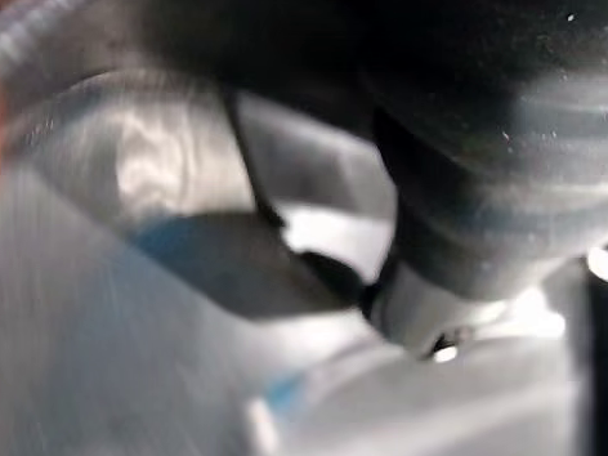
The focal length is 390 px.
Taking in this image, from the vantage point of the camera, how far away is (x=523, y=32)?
0.154ft

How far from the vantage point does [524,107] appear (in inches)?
1.97

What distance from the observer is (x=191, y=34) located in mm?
83

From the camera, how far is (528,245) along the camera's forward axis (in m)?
0.06

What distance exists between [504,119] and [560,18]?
12 millimetres

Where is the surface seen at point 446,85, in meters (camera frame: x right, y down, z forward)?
(0.019, -0.019, 0.054)

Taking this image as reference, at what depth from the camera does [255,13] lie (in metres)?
0.08

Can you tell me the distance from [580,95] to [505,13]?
1.4 centimetres

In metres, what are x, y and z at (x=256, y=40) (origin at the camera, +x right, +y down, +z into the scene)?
(-0.010, -0.039, 0.084)

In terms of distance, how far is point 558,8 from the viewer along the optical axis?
0.156 feet

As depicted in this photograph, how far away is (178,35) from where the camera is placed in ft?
0.27

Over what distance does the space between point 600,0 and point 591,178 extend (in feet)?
0.07

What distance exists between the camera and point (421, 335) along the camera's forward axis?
8.9 centimetres

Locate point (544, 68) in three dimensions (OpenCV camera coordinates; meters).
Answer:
(0.029, -0.019, 0.048)

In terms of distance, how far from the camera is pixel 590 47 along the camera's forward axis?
0.05 metres
